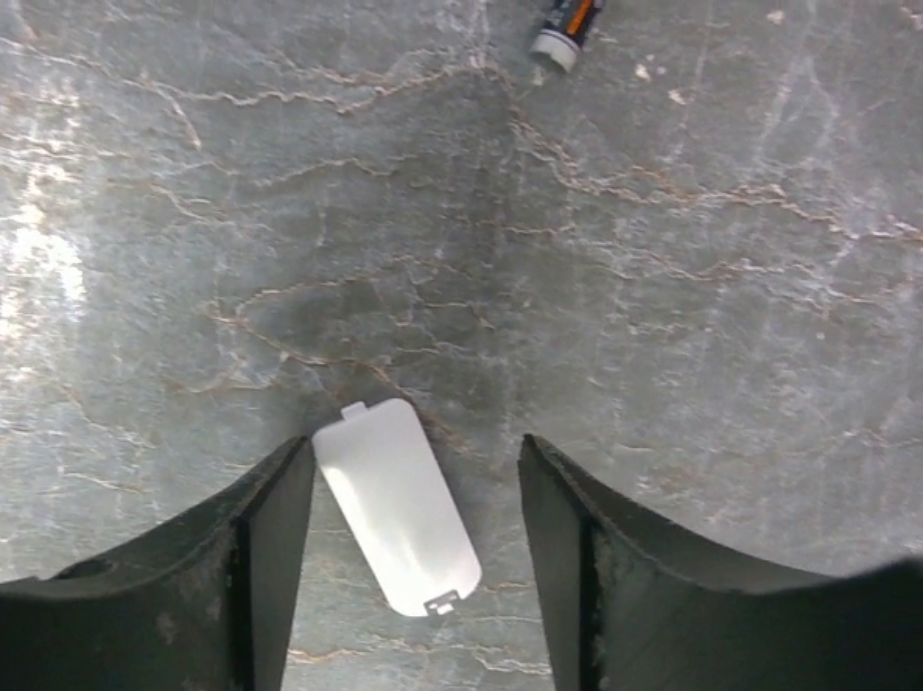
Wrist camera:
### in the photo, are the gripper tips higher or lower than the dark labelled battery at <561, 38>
The gripper tips are lower in the photo.

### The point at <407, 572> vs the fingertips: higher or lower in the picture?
In the picture, the point at <407, 572> appears lower than the fingertips.

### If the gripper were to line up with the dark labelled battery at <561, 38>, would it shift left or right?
Hmm, right.

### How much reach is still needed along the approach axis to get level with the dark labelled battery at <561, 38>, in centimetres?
5.1 centimetres in the pointing direction.

